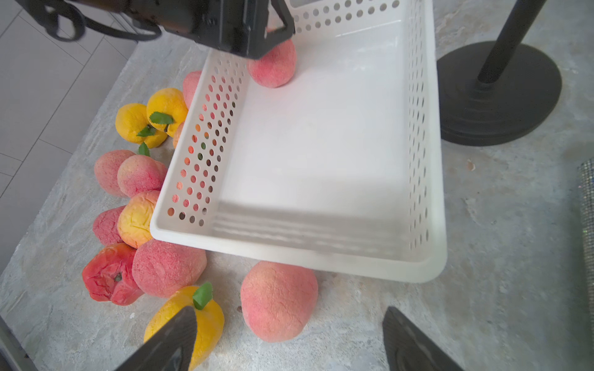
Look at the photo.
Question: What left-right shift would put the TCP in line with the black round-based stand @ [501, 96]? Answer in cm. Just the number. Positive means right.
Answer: +20.3

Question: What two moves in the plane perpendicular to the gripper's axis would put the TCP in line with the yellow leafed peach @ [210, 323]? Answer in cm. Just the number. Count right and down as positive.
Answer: [-8.0, +11.4]

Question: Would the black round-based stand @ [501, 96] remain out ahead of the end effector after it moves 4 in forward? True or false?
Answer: true

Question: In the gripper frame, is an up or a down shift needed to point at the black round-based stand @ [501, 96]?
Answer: up

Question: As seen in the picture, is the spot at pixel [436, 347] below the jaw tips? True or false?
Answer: true

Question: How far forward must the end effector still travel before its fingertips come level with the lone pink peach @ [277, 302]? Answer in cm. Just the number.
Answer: 5.4

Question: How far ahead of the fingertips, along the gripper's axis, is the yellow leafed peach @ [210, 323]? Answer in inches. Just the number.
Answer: 2.8

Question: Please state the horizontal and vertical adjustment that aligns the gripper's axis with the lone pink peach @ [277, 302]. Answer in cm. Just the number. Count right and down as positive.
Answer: [-1.0, +6.2]

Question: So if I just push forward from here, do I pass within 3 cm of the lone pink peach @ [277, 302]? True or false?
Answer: false

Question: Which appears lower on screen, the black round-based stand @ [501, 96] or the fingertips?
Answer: the fingertips

